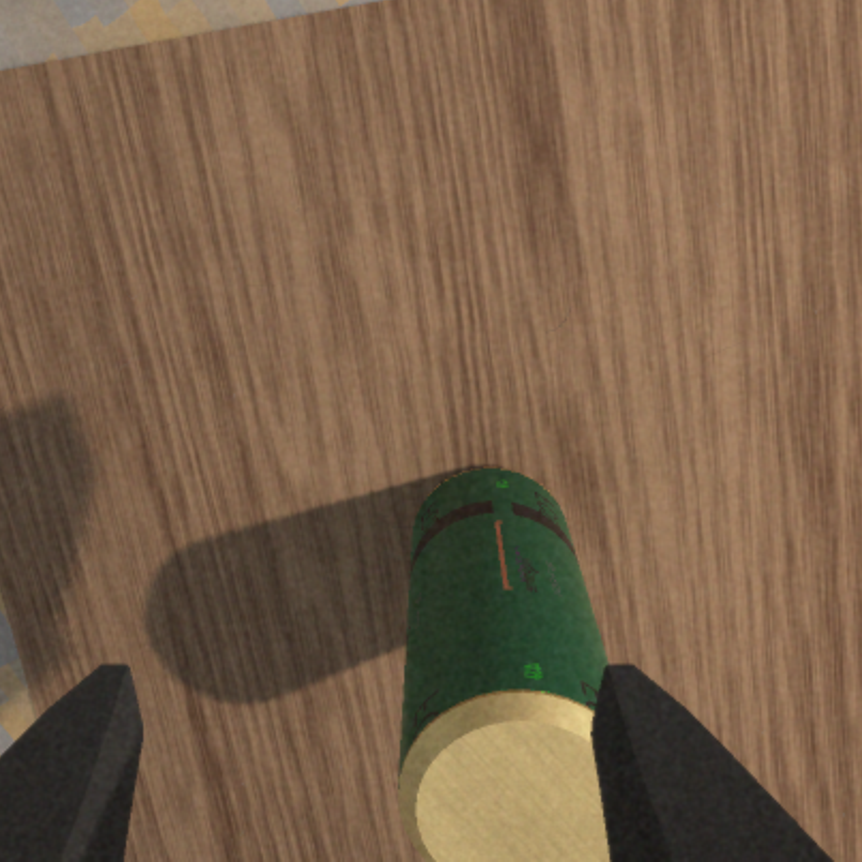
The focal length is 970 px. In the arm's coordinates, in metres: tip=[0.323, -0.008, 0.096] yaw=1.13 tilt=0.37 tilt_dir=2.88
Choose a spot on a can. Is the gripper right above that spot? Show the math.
Can: pixel (499, 679)
Going straight down, the gripper lands at: (408, 345)
Error right in the image ≈ 0.024 m
Error up in the image ≈ -0.041 m
Image right, in the arm's axes = (cos(yaw), sin(yaw)) = (cos(1.13), sin(1.13)) = (0.427, 0.904)
Image up, in the arm's axes = (-sin(yaw), cos(yaw)) = (-0.904, 0.427)
Move = error right * image right + error up * image up = 0.024 * (0.427, 0.904) + (-0.041) * (-0.904, 0.427) = (0.047, 0.004) m
New position = tip + move = (0.323, -0.008) + (0.047, 0.004) = (0.370, -0.004) m
Distance to move = sqrt(0.047^2 + 0.004^2) = 0.047 m
Lined up (within 0.02 m)? 0.047 >= 0.02, so no
